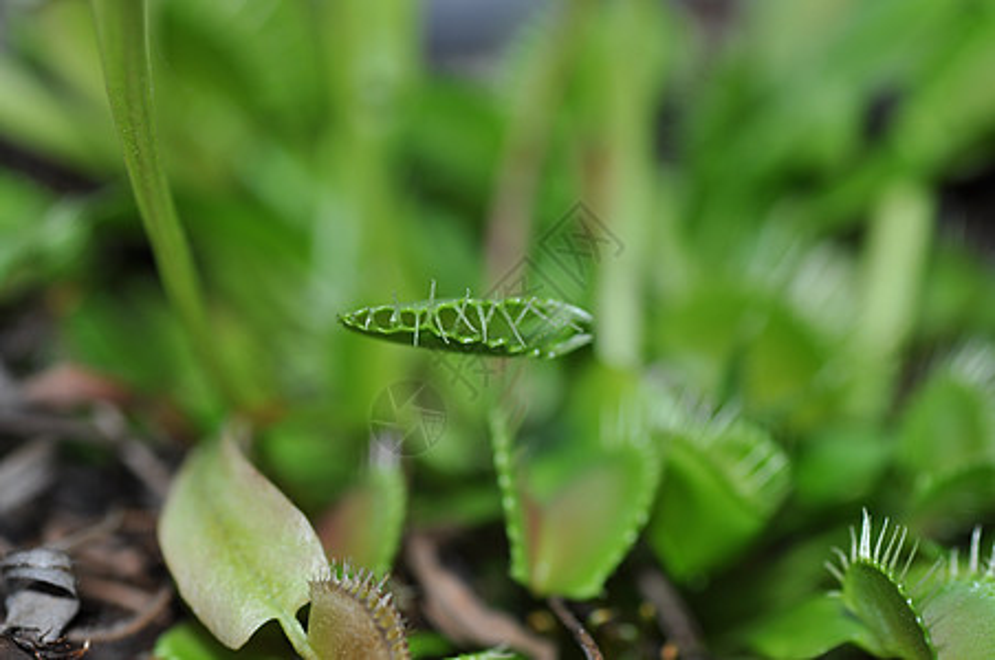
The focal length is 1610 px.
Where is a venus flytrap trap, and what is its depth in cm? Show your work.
Pixel: (478, 324)
Endpoints: (340, 320), (591, 328)
Apparent span = sqrt((591 - 340)**2 + (328 - 320)**2) = 251 px
Actual span ~ 1.9 cm
Depth = focal length * actual span / apparent span = 1610 * 1.9 / 251 = 12.2 cm
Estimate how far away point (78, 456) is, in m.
0.15
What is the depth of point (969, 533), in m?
0.15
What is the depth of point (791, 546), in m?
0.15
